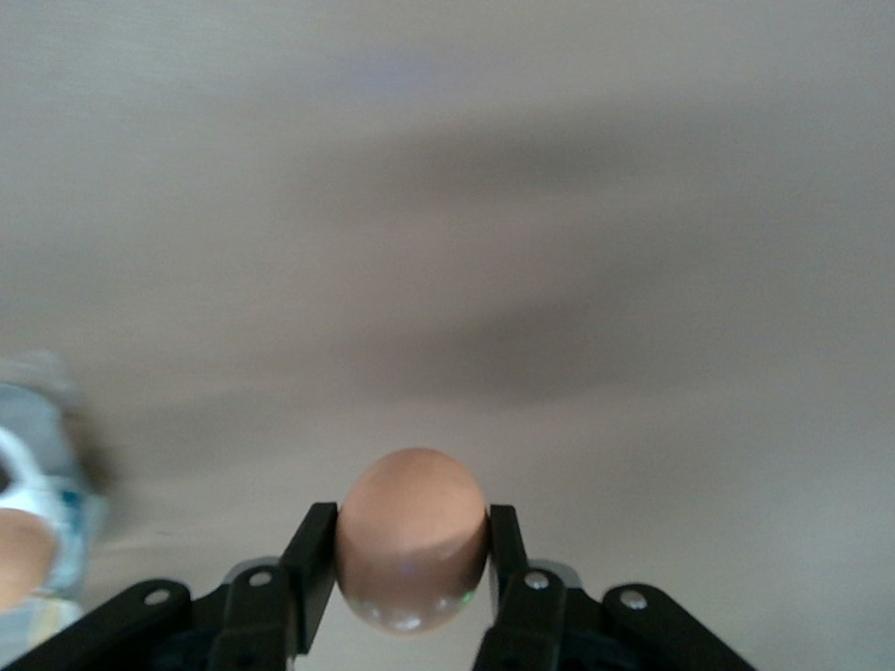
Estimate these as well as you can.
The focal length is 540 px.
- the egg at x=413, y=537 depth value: 13.0 cm
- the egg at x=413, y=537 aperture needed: 3.8 cm
